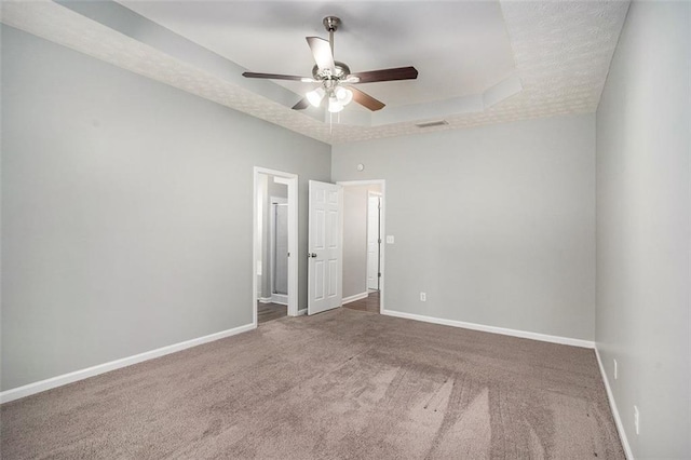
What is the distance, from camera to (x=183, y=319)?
12.5 ft

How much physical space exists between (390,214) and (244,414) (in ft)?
11.9

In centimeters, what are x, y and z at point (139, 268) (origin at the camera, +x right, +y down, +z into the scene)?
(-201, 37, 342)

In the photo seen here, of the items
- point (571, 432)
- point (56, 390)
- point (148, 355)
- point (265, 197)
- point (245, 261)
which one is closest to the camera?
point (571, 432)

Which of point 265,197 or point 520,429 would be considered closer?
point 520,429

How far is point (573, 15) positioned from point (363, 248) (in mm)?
5145

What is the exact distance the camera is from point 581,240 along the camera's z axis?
4.09 metres

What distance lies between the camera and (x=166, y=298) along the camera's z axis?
366 cm

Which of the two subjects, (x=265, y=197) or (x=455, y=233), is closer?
(x=455, y=233)

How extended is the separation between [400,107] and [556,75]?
2.03m

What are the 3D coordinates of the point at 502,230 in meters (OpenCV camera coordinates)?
(2.05, 0.01, 4.57)

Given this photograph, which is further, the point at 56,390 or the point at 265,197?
the point at 265,197

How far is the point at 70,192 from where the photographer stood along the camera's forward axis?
9.66ft

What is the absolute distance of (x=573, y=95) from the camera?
3584 millimetres

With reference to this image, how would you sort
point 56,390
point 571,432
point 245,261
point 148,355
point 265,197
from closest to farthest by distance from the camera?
point 571,432
point 56,390
point 148,355
point 245,261
point 265,197

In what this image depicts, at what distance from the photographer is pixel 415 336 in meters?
4.40

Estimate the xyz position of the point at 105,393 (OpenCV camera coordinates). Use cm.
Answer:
(-192, 131, 279)

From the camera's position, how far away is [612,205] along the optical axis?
2.81 metres

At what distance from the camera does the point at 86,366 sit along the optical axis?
3049 mm

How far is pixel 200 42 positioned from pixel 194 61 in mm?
172

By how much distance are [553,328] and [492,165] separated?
2166 millimetres

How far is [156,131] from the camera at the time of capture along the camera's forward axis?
355 cm

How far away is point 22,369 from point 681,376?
13.1 ft
